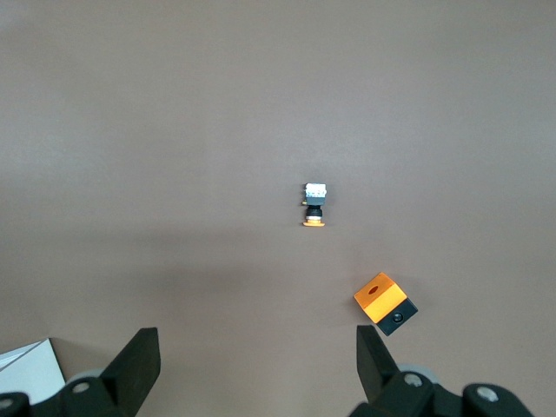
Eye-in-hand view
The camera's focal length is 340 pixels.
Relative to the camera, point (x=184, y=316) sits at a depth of 0.640 metres.
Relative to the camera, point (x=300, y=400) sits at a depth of 0.661 metres.
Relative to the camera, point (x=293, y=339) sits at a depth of 0.649 metres.
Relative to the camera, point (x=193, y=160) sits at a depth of 0.614 metres.
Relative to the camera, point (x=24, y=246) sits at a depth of 0.623 metres.
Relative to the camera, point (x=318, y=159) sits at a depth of 0.617 metres.
